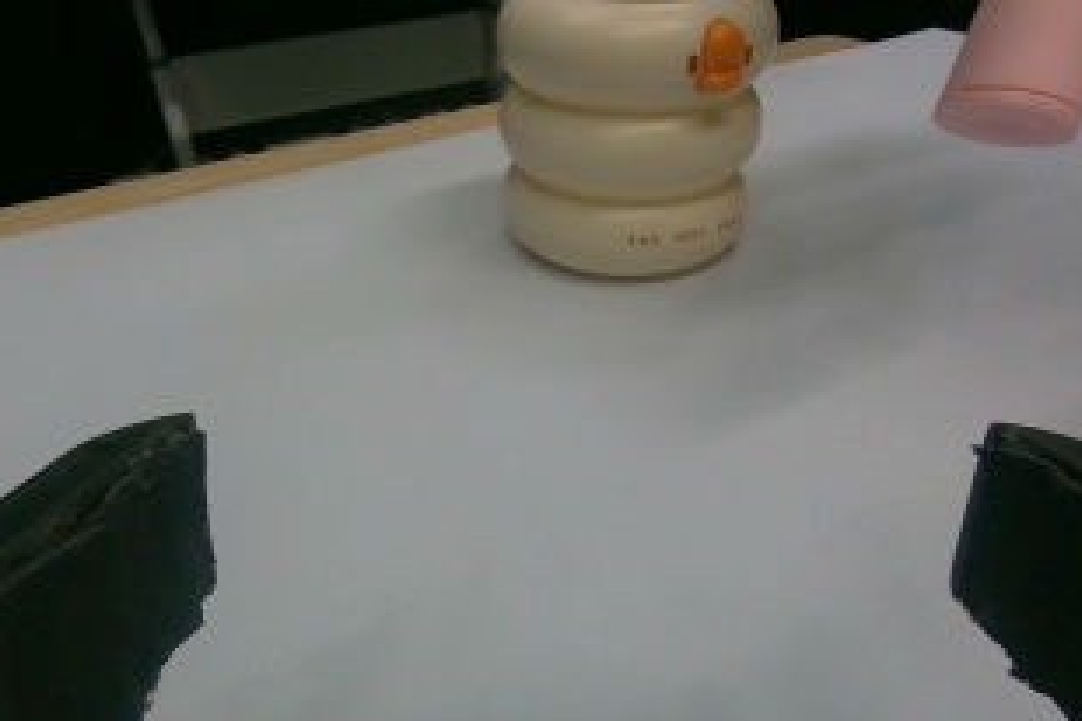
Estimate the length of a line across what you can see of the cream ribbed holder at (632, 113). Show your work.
True size: about 9.6 cm
Edges: (502, 138), (758, 138)
Apparent size = 758 - 502 = 256 px
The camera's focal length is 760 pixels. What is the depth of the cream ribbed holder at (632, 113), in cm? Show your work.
Depth = focal length * true size / apparent size = 760 * 9.6 / 256 = 28.5 cm
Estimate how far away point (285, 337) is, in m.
0.28
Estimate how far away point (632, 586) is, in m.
0.19
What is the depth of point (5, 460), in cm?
23.0
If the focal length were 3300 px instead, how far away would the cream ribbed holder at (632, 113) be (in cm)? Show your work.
Depth = focal length * true size / apparent size = 3300 * 9.6 / 256 = 123.8 cm
